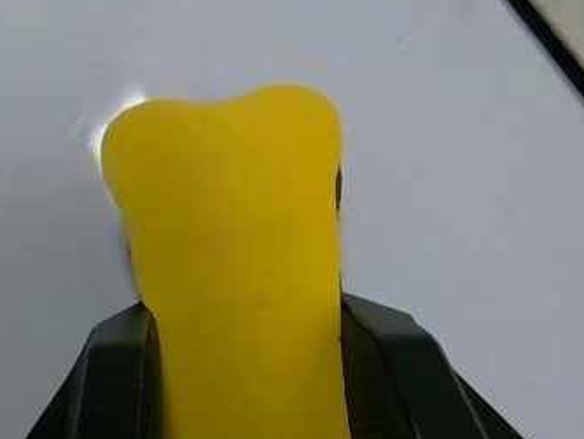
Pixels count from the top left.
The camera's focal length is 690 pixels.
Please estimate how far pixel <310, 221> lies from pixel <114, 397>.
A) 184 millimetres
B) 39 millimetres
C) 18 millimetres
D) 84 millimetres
B) 39 millimetres
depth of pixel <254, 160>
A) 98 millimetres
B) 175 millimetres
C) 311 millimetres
A) 98 millimetres
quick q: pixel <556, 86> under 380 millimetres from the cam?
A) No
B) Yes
B) Yes
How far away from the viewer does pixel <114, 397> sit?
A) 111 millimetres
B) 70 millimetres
B) 70 millimetres
